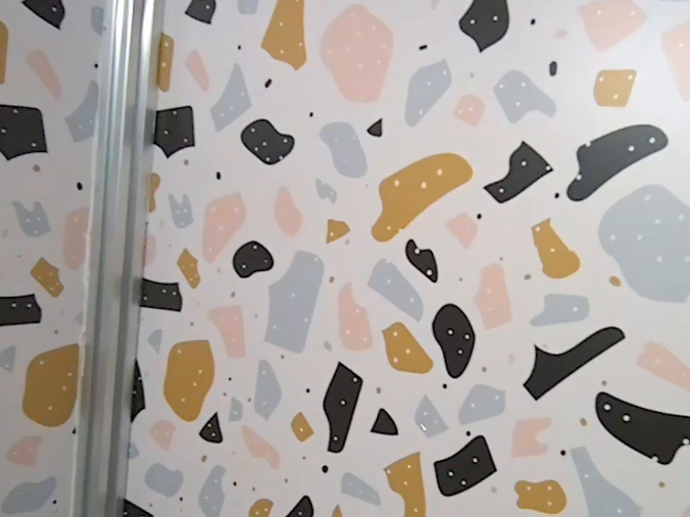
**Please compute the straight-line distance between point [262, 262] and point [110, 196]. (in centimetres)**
14.3 cm

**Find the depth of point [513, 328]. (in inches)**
16.3 in

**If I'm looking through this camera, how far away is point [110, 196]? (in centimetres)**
57.1 cm

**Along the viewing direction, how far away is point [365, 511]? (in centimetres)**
45.9 cm

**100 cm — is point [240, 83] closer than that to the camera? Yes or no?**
yes

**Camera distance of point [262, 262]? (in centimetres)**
52.1 cm

